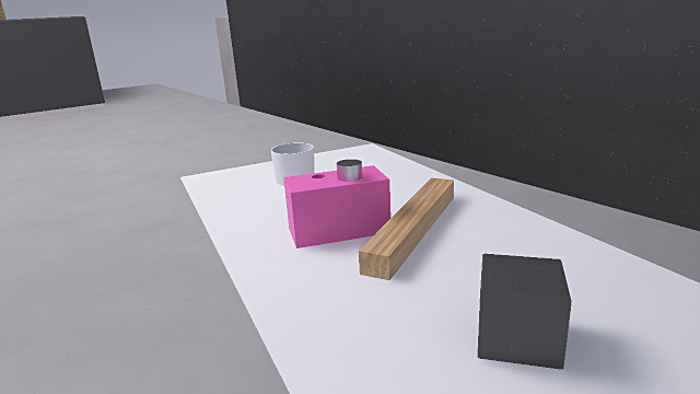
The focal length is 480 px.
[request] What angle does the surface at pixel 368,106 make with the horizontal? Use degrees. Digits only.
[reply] 90
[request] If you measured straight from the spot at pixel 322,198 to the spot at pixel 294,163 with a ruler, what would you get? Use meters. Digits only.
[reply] 0.158
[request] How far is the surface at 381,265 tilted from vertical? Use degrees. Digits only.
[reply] 0
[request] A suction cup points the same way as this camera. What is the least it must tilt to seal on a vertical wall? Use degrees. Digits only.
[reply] 20
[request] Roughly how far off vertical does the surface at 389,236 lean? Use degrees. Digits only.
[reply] 90
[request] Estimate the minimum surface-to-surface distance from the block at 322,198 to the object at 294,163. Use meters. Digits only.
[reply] 0.114
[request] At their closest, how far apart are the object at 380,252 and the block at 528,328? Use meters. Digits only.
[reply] 0.070
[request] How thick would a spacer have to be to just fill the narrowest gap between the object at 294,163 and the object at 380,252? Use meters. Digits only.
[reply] 0.142
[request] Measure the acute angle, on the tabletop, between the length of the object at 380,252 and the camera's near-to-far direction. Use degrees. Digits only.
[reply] 27
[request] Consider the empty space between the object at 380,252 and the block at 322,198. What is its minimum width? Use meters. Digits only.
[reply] 0.005
